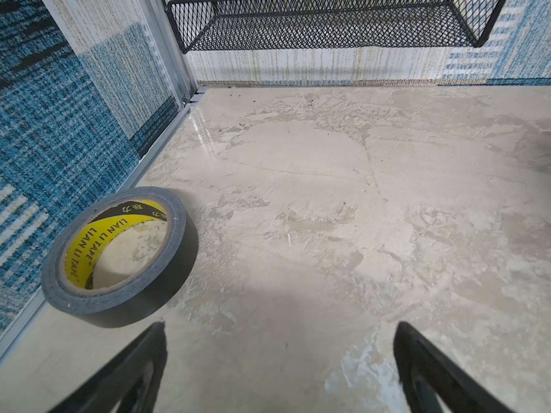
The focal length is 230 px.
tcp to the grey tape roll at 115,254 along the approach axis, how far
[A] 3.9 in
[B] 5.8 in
A
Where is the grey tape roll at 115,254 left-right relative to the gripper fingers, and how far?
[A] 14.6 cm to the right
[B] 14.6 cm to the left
B
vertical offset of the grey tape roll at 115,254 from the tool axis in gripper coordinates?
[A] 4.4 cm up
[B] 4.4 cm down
B
